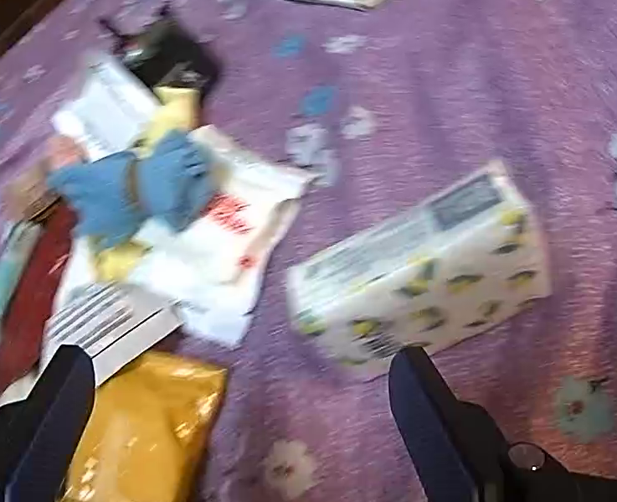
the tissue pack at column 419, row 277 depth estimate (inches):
5.3
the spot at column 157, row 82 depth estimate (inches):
12.4
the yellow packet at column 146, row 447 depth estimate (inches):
7.0
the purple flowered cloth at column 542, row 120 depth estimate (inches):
7.6
